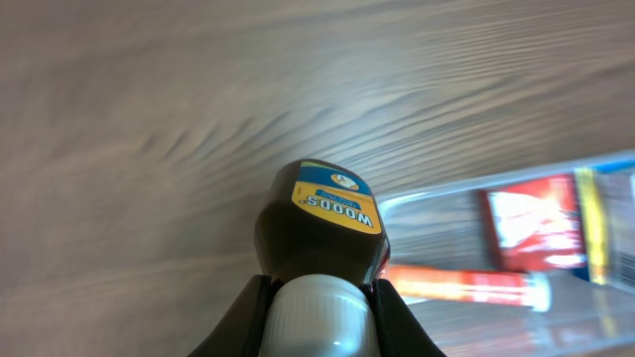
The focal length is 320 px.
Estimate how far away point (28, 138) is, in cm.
30.0
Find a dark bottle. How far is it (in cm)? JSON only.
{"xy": [320, 233], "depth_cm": 10.7}
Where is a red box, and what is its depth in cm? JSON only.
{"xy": [532, 213], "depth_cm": 28.8}
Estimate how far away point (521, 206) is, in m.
0.29
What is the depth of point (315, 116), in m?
0.31
